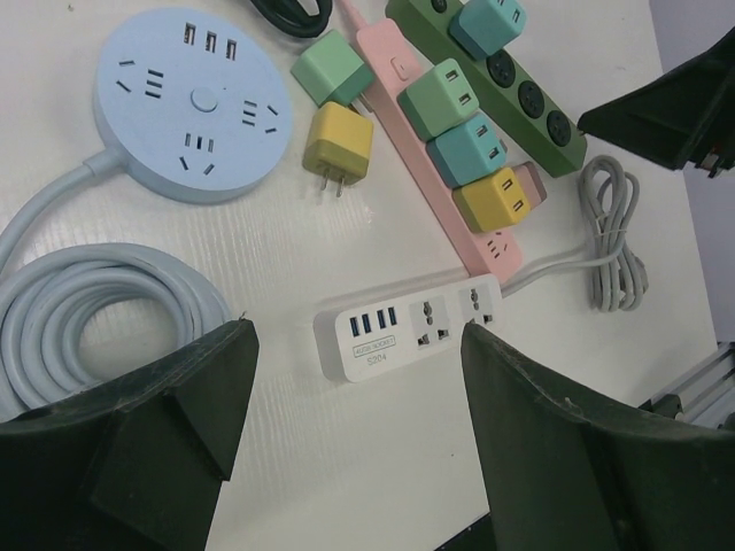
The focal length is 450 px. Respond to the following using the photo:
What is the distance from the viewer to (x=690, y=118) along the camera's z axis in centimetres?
28.4

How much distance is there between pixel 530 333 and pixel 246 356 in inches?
13.89

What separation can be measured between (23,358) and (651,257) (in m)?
0.644

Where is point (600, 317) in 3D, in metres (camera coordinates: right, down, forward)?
(0.254, 0.042, 0.499)

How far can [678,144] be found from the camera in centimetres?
29.1

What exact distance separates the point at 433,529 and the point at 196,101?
34.4 cm

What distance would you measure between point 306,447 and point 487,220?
0.209 metres

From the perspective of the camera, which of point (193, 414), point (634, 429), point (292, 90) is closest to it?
point (634, 429)

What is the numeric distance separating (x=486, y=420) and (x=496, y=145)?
0.252 metres

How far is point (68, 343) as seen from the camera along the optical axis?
0.214 meters

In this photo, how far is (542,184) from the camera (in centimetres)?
46.6

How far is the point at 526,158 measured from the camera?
45.6 centimetres

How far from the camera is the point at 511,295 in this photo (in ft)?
1.389

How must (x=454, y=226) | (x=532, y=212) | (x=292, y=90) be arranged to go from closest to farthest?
(x=292, y=90) → (x=454, y=226) → (x=532, y=212)

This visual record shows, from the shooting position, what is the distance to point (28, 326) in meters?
0.196

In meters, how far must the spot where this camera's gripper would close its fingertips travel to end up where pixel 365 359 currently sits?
0.151

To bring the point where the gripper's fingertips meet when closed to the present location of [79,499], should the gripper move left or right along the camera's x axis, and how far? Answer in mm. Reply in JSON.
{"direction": "left", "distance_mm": 36}

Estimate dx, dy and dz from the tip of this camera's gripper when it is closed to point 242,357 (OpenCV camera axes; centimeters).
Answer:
(-3.4, 0.7, -1.7)

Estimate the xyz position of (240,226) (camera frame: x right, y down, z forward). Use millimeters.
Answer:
(-85, -34, 289)

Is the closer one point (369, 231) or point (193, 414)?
point (193, 414)

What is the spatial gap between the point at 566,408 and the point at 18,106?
0.290 m

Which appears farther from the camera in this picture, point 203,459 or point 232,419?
point 232,419

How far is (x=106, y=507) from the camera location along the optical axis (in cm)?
6.7

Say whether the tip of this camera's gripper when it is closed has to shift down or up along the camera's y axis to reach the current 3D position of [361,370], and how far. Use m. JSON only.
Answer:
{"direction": "down", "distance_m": 0.043}

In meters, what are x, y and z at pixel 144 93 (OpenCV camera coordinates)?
(-0.122, -0.100, 0.239)

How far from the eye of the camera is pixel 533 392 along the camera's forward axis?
86 millimetres

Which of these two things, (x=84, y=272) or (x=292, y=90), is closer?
(x=84, y=272)
